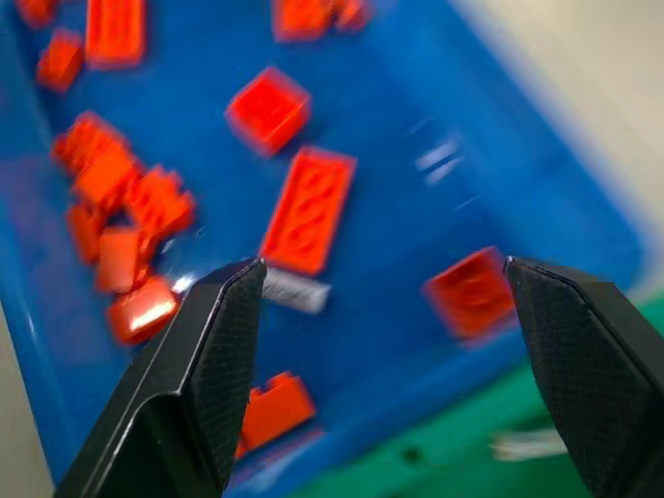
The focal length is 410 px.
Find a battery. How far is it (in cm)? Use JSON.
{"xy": [296, 292], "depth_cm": 19.7}
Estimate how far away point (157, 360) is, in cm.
6.3
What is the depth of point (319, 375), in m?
0.19
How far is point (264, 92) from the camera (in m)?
0.23
